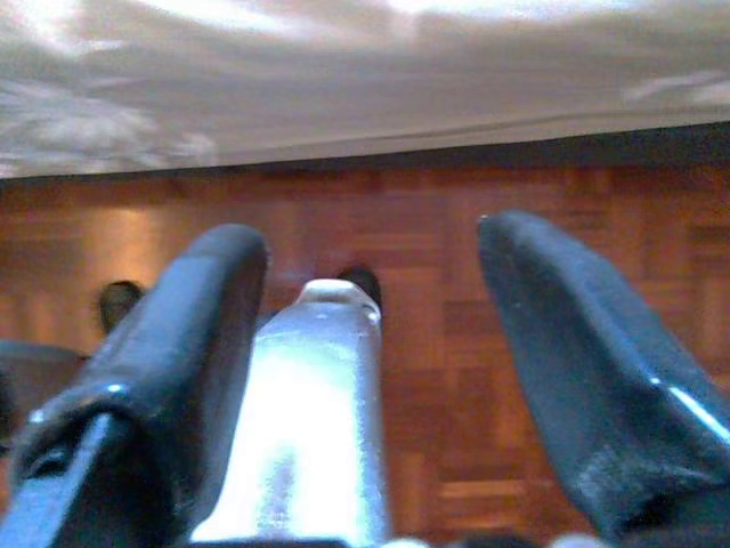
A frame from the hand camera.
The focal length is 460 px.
Is the camera more than 100 cm away from the spot at x=371, y=239?
no
Is the camera more than 60 cm away from the spot at x=252, y=119?
no
Is the camera more than 60 cm away from the spot at x=427, y=18?
no
Is the camera more than 18 cm away from the spot at x=230, y=241?
no
Is the camera more than 6.3 cm away from the spot at x=514, y=352?
yes
Is the camera more than 70 cm away from the spot at x=162, y=80?
no
